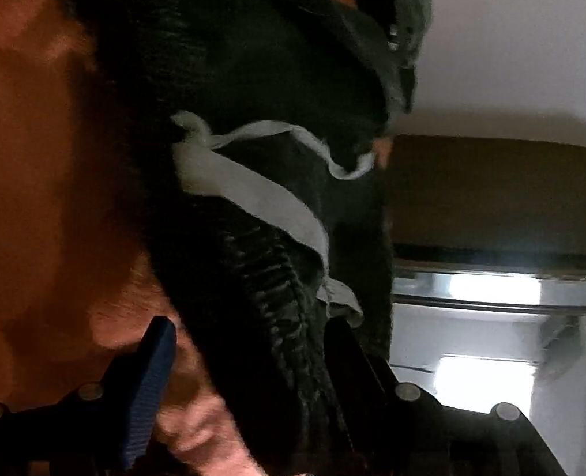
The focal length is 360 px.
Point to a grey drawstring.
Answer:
(252,133)

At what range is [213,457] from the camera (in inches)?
11.44

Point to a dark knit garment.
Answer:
(228, 30)

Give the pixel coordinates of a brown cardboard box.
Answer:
[523,197]

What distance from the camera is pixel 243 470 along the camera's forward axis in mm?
339

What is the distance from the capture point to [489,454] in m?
0.061

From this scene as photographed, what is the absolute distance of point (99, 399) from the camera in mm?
74

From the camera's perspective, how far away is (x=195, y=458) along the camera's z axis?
0.883ft
